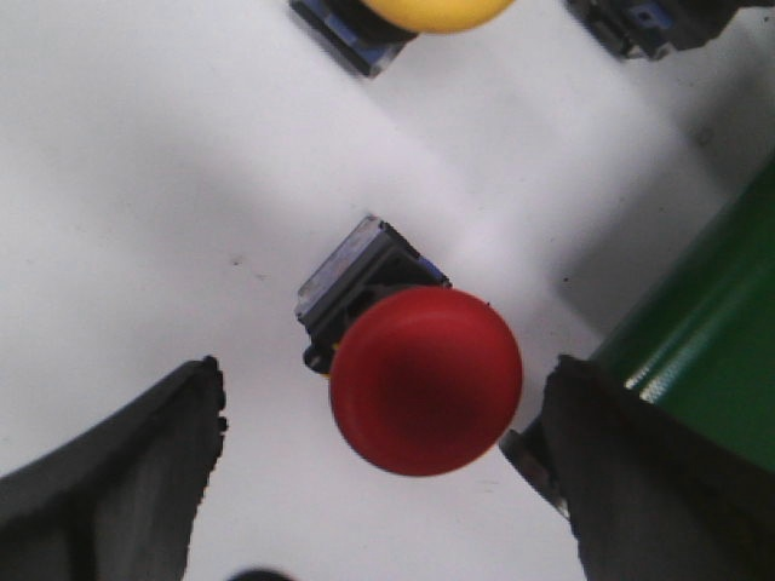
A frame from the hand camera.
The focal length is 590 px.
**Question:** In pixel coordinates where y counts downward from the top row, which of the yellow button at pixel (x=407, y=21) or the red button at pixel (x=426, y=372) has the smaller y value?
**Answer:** the yellow button

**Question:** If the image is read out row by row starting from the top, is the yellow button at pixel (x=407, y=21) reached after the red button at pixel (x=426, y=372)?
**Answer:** no

